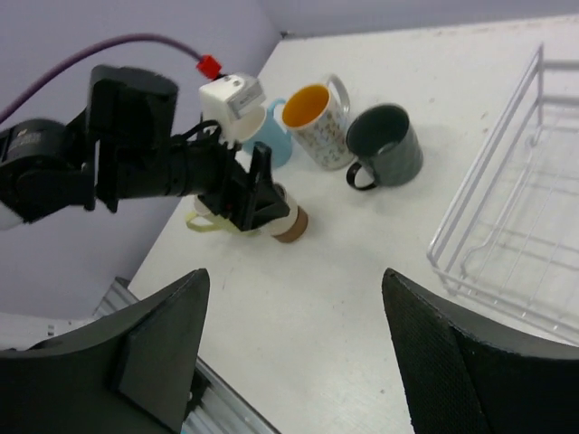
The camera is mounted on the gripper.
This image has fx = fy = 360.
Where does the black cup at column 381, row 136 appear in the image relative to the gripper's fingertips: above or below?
above

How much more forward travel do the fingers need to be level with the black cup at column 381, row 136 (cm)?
36.6 centimeters

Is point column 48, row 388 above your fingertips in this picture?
no

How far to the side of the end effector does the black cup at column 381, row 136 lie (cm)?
right by 13.0 centimeters

